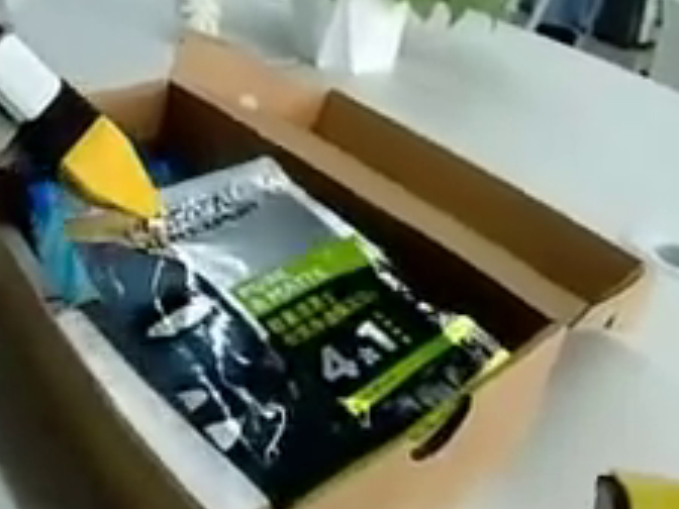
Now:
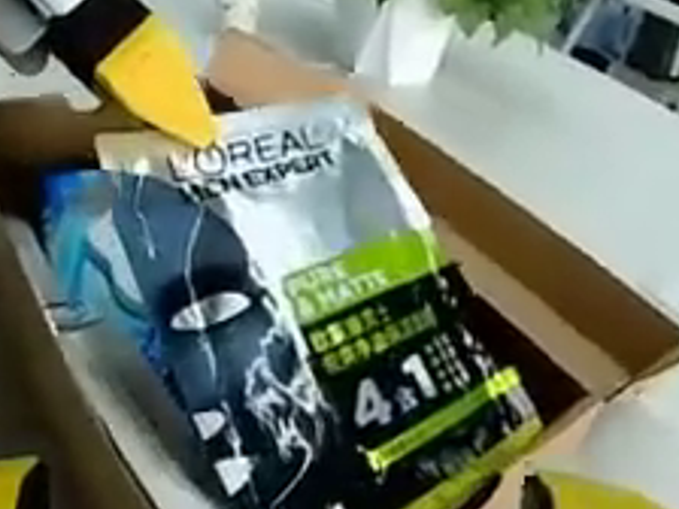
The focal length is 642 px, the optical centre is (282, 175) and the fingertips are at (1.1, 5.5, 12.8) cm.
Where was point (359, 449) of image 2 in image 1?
[335, 399]
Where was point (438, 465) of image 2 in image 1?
[416, 400]
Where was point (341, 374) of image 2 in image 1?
[302, 345]
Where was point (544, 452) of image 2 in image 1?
[512, 376]
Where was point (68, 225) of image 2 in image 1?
[54, 234]
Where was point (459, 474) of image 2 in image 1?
[437, 405]
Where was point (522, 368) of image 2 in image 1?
[478, 314]
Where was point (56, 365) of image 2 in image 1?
[59, 348]
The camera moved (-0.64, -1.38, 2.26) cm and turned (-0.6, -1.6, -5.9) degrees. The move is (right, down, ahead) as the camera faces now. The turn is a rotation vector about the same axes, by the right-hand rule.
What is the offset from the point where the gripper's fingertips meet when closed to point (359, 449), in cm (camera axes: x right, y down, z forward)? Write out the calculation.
Same point in image 1: (335, 399)
Lens distortion: too large to triangulate
Depth by eye: about 18.0 cm
Right of the camera: about 2.3 cm
Down from the camera: about 8.3 cm
From the fingertips = (right, down, depth) - fingertips = (2.3, 8.3, 18.0) - (1.1, 5.5, 12.8) = (1.2, 2.8, 5.2) cm
Would the fingertips close on that exact spot? no
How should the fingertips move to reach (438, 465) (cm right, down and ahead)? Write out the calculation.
Same point in image 1: (416, 400)
Lens distortion: too large to triangulate
Depth by eye: about 18.2 cm
Right of the camera: about 4.9 cm
Down from the camera: about 9.1 cm
From the fingertips = (right, down, depth) - fingertips = (4.9, 9.1, 18.2) - (1.1, 5.5, 12.8) = (3.8, 3.6, 5.4) cm
Would the fingertips close on that exact spot? no
